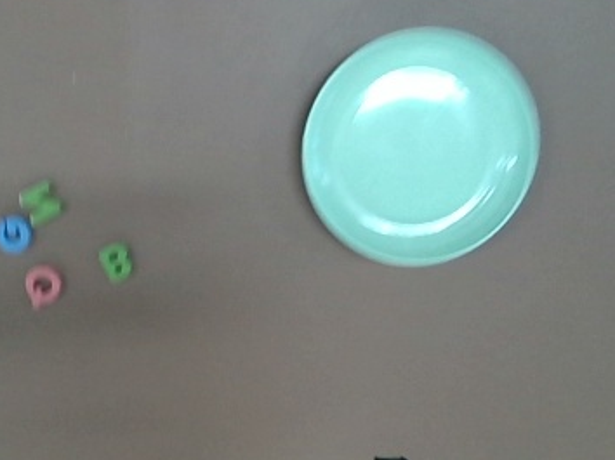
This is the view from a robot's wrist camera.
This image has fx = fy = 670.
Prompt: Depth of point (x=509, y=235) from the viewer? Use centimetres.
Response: I'd estimate 63.3 centimeters.

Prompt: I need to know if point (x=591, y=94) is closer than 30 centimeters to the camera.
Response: no

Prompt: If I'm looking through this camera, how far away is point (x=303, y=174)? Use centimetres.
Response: Depth: 60.6 centimeters.

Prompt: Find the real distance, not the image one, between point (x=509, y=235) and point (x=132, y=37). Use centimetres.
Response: Roughly 37.9 centimeters.

